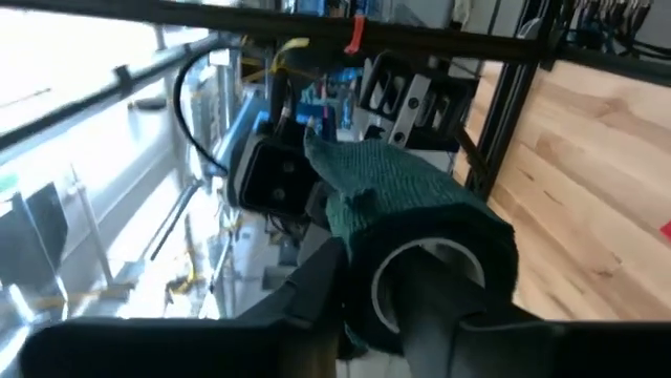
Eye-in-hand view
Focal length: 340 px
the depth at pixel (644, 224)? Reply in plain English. In camera coordinates, pixel (644, 224) has a depth of 37.3 cm.
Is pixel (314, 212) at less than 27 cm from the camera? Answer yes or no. yes
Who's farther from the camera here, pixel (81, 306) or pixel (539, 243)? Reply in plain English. From the camera's viewpoint, the farther of pixel (81, 306) and pixel (539, 243) is pixel (81, 306).
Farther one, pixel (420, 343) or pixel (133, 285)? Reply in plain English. Ranking pixel (420, 343) and pixel (133, 285) by depth, the farther comes out as pixel (133, 285).
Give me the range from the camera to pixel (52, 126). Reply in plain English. The distance between the lens and pixel (52, 126) is 151.4 cm.
